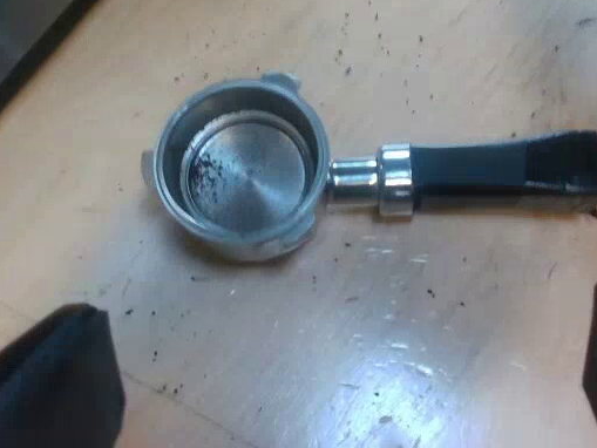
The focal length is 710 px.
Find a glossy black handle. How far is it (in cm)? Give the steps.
Position in the image: (557, 171)
Endpoints: (510, 141), (510, 205)
Size in the image = 205 - 141 = 64 px
Actual size ≈ 2.4 cm
Depth = focal length × actual size / size in the image = 710 × 2.4 / 64 = 26.6 cm
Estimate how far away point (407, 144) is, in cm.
26.6
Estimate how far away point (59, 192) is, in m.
0.272
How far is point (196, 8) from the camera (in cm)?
30.8
